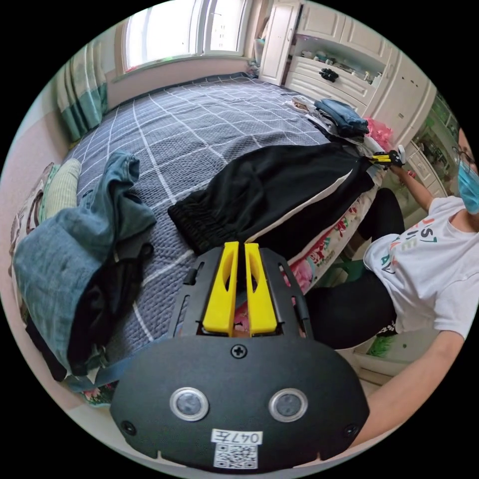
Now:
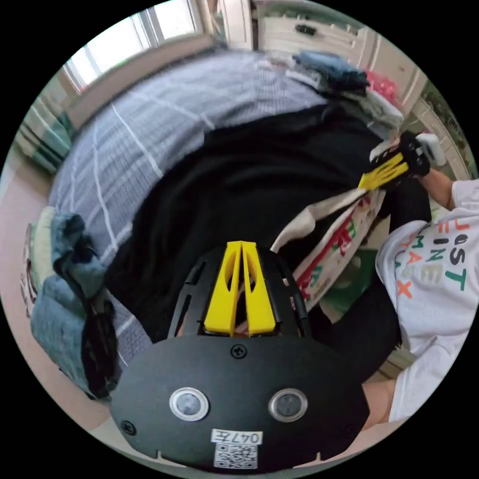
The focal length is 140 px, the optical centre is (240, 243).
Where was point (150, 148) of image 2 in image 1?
[210, 143]
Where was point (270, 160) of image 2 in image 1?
[298, 174]
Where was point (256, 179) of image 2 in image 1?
[291, 182]
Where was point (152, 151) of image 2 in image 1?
[212, 145]
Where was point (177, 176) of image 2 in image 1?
[242, 165]
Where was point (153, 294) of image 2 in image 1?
[226, 227]
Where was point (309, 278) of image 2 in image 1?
[323, 243]
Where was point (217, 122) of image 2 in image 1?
[261, 142]
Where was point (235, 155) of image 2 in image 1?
[278, 165]
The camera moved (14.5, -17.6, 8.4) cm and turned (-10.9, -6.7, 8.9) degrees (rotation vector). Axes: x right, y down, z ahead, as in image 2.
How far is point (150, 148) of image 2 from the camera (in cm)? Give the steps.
In image 1: (210, 143)
Lens distortion: too large to triangulate
Depth by eye ≈ 33.2 cm
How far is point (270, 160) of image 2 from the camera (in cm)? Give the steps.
In image 1: (298, 174)
Lens distortion: too large to triangulate
Depth by eye ≈ 28.9 cm
